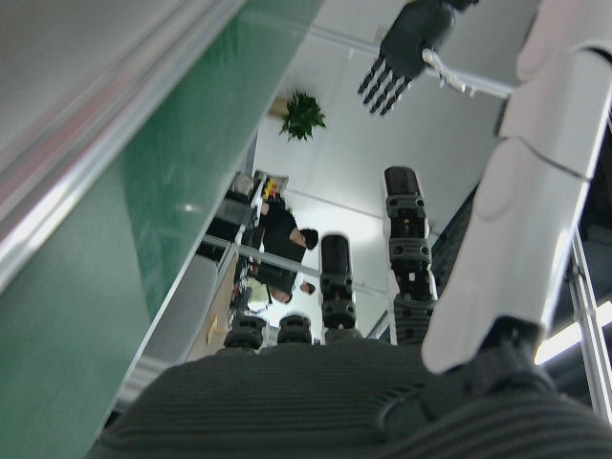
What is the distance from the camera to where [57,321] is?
0.273 meters

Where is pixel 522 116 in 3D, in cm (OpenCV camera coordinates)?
(4.3, -2.3, 8.8)

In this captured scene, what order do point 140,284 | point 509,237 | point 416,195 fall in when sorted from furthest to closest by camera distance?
point 140,284 > point 416,195 > point 509,237

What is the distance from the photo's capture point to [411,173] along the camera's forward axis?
20.5 centimetres

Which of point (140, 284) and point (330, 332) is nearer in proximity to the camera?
point (330, 332)

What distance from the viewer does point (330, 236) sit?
0.771 ft

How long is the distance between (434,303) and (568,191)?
103 mm

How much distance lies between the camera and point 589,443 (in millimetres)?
63

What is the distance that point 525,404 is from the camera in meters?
0.067

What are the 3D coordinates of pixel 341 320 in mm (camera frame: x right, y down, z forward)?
(16, 42, 213)

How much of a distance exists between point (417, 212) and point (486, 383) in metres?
0.127

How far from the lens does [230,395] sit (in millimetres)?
88

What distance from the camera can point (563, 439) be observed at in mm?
63

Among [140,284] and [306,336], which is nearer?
[306,336]

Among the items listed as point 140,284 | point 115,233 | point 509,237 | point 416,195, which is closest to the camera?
point 509,237

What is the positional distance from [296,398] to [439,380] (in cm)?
2.7

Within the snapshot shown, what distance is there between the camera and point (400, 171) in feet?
0.674

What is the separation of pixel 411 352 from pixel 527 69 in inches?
2.57

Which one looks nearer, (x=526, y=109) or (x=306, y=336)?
(x=526, y=109)

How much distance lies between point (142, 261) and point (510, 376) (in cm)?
34.7

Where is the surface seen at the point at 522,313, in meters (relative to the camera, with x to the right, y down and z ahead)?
(0.038, 0.014, 0.078)

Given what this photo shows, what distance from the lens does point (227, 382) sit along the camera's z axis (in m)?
0.092
